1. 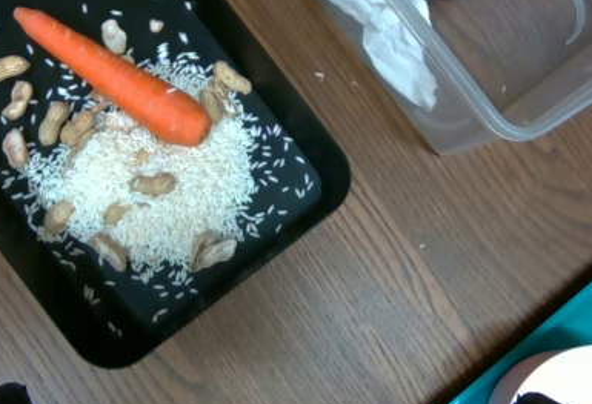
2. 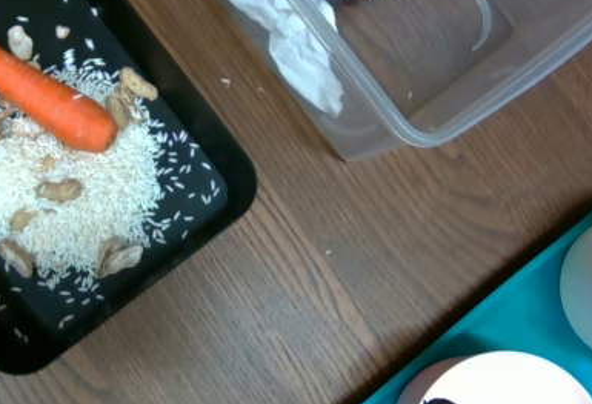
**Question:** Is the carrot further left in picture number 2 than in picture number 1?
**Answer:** yes

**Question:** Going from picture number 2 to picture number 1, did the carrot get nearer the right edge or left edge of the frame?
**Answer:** right edge

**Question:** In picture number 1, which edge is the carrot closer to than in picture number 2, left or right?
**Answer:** right

